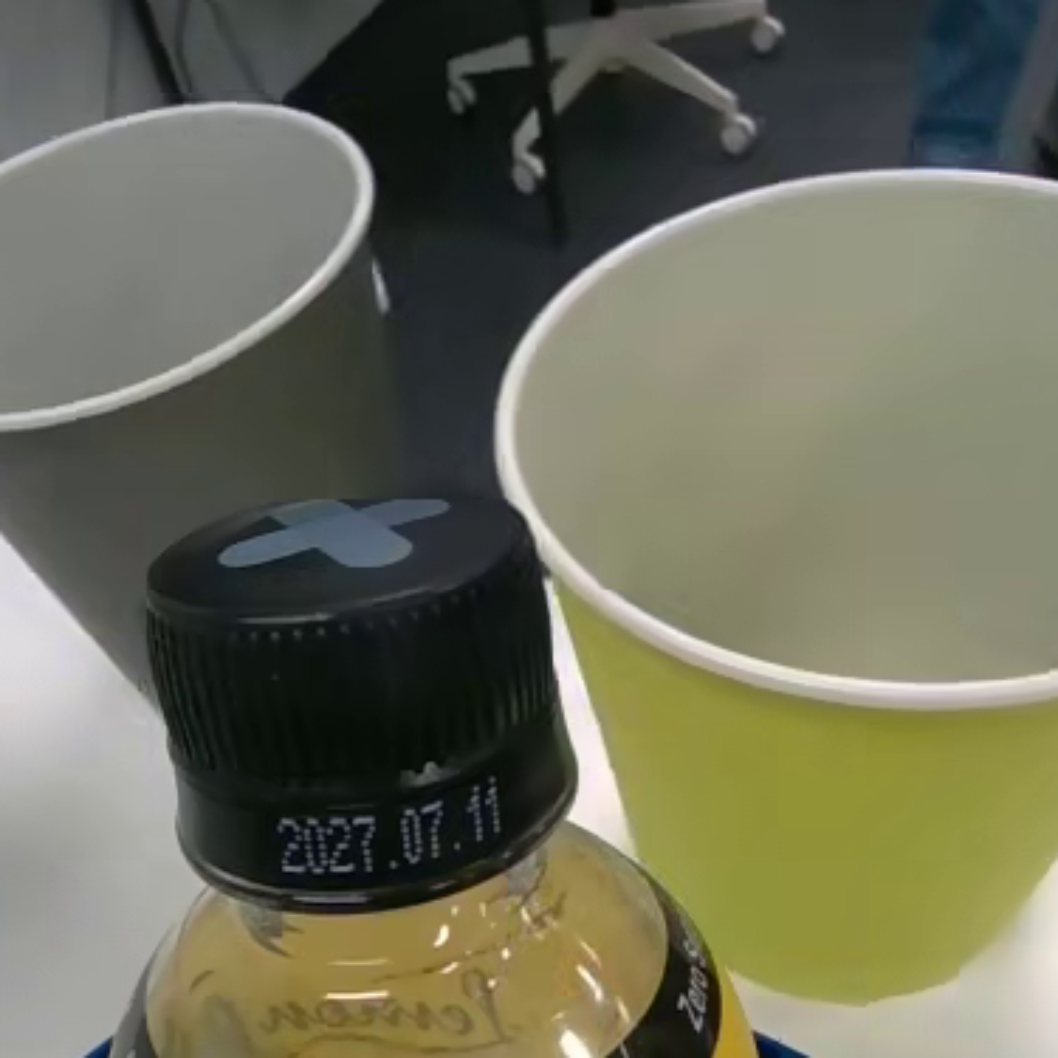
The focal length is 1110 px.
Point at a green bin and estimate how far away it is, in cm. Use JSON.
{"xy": [859, 706], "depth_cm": 23.8}
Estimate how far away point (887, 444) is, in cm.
39.0
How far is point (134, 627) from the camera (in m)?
0.459
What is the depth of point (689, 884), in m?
0.387
